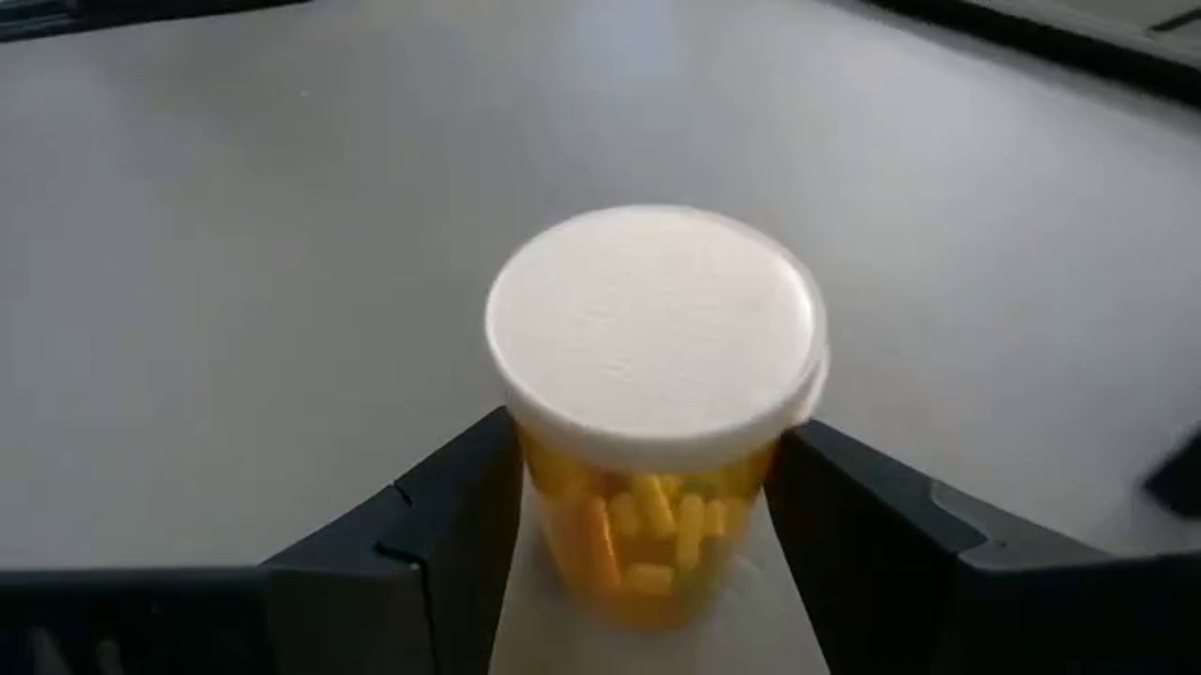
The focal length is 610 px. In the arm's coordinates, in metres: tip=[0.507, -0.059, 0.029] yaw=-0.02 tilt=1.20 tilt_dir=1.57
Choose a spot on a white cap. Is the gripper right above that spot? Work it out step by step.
White cap: pixel (657, 317)
Spot straight below the gripper: (657, 439)
Gap right in the image: about -0.001 m
Gap up in the image: about -0.011 m, ignoring height (the point only appears above the landing spot because of the viewpoint)
Image right, in the arm's axes = (cos(yaw), sin(yaw)) = (cos(-0.02), sin(-0.02)) = (1.000, -0.020)
Image up, in the arm's axes = (-sin(yaw), cos(yaw)) = (0.020, 1.000)
Move = gap right * image right + gap up * image up = -0.001 * (1.000, -0.020) + (-0.011) * (0.020, 1.000) = (-0.001, -0.011) m
New position = tip + move = (0.507, -0.059) + (-0.001, -0.011) = (0.506, -0.070) m
Length of the move = sqrt((-0.001)^2 + (-0.011)^2) = 0.011 m
Lined up (within 0.02 m)? 0.011 < 0.02, so yes
